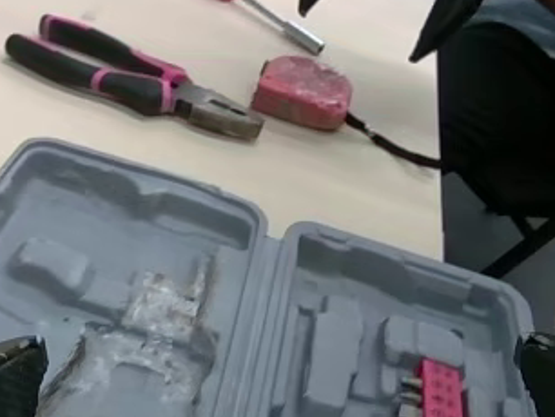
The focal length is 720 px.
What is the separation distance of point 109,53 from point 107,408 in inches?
10.45

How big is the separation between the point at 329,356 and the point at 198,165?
6.01 inches

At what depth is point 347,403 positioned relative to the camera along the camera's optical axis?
0.277 metres

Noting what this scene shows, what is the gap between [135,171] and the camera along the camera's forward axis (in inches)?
13.47

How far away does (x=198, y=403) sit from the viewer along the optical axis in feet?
0.854

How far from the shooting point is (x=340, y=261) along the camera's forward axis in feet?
1.114

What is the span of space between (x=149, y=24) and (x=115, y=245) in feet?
0.793

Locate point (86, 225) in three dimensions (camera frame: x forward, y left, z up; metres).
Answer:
(0.320, 0.087, -0.008)

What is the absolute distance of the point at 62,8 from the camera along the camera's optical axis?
49.4 centimetres

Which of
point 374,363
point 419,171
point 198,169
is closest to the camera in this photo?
point 374,363

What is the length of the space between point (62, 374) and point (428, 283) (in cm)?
17.7

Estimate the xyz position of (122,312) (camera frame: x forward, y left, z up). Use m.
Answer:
(0.284, 0.064, -0.042)

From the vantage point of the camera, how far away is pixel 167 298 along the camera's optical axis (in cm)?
29.9

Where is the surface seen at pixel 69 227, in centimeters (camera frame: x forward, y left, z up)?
(31.6, 9.4, -0.9)

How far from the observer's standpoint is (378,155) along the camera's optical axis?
460 millimetres

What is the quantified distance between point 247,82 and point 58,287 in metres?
0.246

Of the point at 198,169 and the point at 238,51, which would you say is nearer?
the point at 198,169

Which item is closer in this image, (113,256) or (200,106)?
(113,256)

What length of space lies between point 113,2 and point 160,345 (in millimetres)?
323

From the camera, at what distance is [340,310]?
30.9cm

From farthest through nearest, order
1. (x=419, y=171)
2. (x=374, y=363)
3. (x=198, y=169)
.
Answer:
(x=419, y=171) > (x=198, y=169) > (x=374, y=363)

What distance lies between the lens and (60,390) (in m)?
0.247

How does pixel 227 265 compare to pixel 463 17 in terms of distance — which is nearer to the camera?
pixel 227 265
